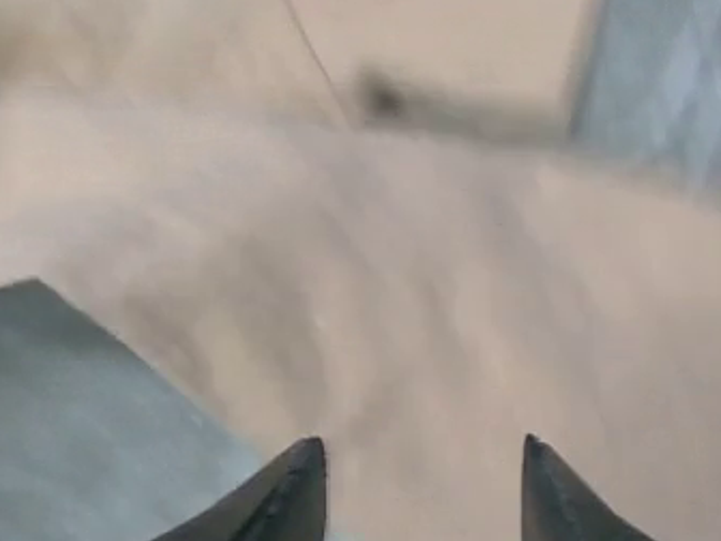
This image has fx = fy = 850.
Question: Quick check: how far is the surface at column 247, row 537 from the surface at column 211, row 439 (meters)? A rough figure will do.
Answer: 0.27 m

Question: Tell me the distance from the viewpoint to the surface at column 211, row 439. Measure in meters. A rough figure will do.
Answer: 0.36 m

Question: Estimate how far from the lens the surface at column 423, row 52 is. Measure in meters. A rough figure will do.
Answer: 0.36 m

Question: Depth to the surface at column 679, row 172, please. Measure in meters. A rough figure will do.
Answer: 0.32 m

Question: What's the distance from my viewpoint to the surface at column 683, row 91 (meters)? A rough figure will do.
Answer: 0.33 m

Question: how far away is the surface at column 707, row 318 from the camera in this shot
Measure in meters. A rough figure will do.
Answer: 0.31 m

